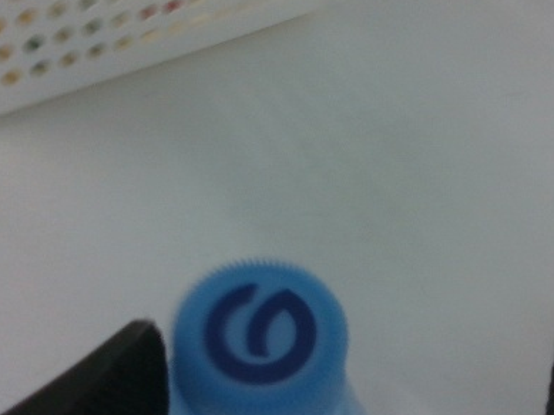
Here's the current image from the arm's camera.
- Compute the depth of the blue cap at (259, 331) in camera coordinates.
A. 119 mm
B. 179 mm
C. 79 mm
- A. 119 mm
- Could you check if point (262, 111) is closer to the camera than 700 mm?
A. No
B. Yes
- B. Yes
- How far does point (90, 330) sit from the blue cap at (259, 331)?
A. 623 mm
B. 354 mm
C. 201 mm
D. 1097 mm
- C. 201 mm
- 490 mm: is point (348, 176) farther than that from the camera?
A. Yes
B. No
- B. No
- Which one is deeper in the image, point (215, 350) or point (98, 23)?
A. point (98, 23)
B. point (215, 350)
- A. point (98, 23)
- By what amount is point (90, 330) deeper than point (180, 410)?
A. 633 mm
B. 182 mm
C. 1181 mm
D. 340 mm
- B. 182 mm
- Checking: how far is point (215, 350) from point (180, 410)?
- 13 mm.
